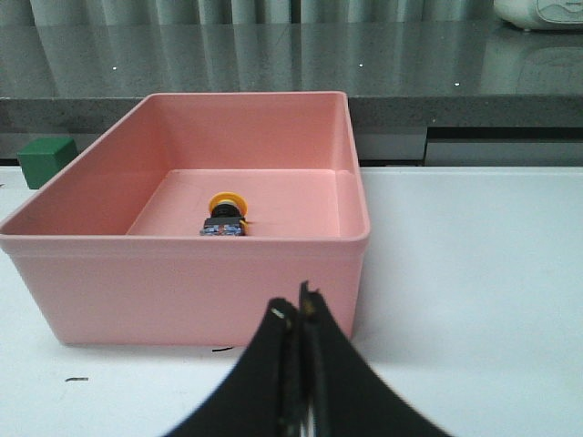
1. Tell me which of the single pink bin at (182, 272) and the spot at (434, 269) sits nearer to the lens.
The single pink bin at (182, 272).
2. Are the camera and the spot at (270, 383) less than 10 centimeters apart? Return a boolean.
True
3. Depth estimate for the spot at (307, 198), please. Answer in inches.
About 20.4 inches.
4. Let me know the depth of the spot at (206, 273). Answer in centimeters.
About 28.9 centimeters.
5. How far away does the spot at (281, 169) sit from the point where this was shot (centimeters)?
About 58.2 centimeters.
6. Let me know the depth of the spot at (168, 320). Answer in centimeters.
About 31.6 centimeters.
